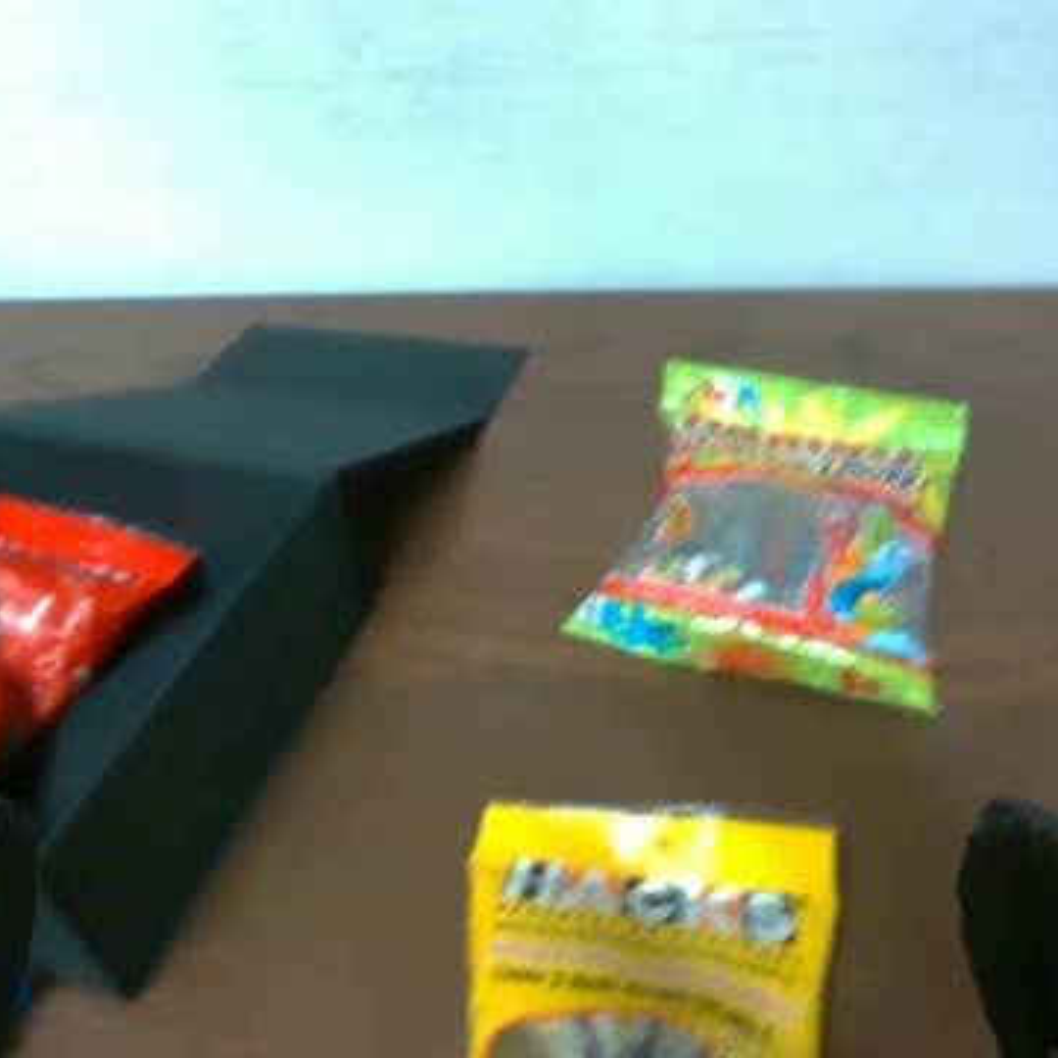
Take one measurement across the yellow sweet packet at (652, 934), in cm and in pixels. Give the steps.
Physical size ≈ 10.5 cm
Opposite edges: (472, 929), (830, 940)
Apparent size = √((830 − 472)² + (940 − 929)²) = 358 px
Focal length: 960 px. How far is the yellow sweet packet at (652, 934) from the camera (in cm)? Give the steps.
Distance from the camera = focal length × physical size ÷ apparent size = 960 × 10.5 ÷ 358 = 28.2 cm
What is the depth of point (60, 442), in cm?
41.4
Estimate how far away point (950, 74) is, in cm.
55.5
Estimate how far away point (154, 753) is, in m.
0.289
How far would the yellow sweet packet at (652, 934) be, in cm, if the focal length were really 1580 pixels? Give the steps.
Distance from the camera = focal length × physical size ÷ apparent size = 1580 × 10.5 ÷ 358 = 46.3 cm
